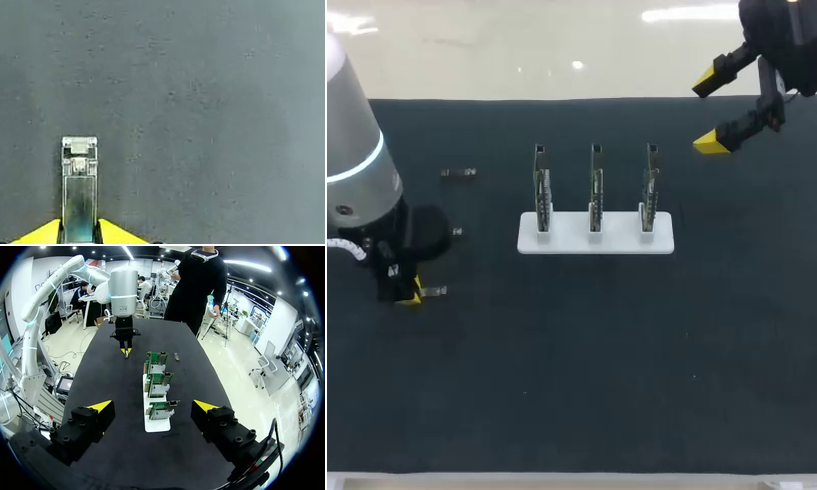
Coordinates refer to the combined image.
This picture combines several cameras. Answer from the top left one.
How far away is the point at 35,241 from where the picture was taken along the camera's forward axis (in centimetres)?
8.1

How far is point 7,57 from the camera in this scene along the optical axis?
0.313 feet

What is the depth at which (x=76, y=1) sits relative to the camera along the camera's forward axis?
0.108 meters

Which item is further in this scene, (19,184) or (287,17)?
(287,17)

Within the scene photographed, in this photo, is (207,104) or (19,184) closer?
(19,184)

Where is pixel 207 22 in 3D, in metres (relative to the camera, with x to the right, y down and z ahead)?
(0.027, -0.053, 0.127)

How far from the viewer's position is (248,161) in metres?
0.125

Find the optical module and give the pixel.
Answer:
(79,190)

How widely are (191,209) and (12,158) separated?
86 millimetres

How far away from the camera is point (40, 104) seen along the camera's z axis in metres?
0.098

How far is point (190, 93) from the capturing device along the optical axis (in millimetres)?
119

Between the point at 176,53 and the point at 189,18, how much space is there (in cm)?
2.3

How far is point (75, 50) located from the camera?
0.345 feet

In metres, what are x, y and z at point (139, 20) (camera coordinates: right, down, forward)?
(-0.009, -0.050, 0.116)

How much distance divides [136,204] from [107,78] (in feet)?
0.188

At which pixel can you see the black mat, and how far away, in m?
[202,77], 0.122 m

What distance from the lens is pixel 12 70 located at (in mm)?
96

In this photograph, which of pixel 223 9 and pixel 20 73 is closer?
pixel 20 73

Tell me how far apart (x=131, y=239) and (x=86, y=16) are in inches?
4.03
